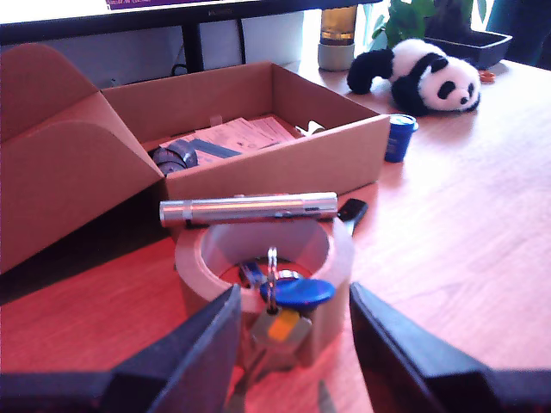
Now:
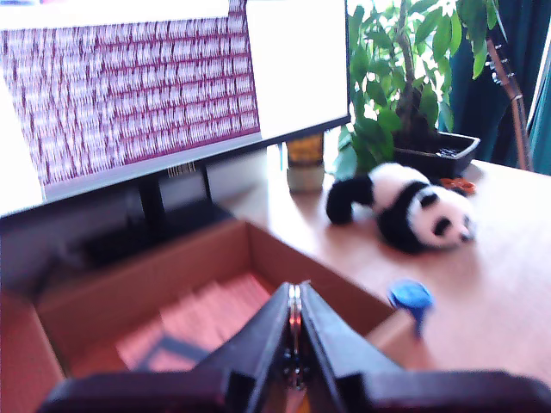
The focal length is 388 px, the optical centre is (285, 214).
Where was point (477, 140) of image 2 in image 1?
[509, 37]
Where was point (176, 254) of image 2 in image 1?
[210, 77]
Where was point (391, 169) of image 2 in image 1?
[413, 42]
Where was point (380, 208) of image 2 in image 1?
[396, 77]
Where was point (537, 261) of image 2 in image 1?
[529, 130]
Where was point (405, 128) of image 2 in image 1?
[438, 18]
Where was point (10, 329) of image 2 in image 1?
[83, 99]
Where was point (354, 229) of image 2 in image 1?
[370, 97]
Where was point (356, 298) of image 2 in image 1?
[351, 114]
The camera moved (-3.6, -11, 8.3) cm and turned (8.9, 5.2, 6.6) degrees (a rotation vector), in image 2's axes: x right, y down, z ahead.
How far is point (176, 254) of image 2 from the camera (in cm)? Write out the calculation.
Match in image 1: (210, 77)
Lens distortion: small
With the camera's turn undone = (210, 77) rotated by (-8.9, -5.2, -6.6) degrees = (165, 151)
Disparity in y = 151 - 254 = -103 px
Pixels from centre = 151 - 214 = -63 px
Depth = (focal length · move down - pixels from centre · move ahead) / disparity = (388 · (-11) - (-63) · 8.3) / (-103) = (-4268 - (-522.9)) / (-103) = -3745.1 / (-103) = 36.4 cm
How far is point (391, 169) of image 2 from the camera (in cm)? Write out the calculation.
Match in image 1: (413, 42)
Lens distortion: small
With the camera's turn undone = (413, 42) rotated by (-8.9, -5.2, -6.6) degrees = (354, 103)
Disparity in y = 103 - 169 = -66 px
Pixels from centre = 103 - 214 = -111 px
Depth = (focal length · move down - pixels from centre · move ahead) / disparity = (388 · (-11) - (-111) · 8.3) / (-66) = (-4268 - (-921.3)) / (-66) = -3346.7 / (-66) = 50.7 cm
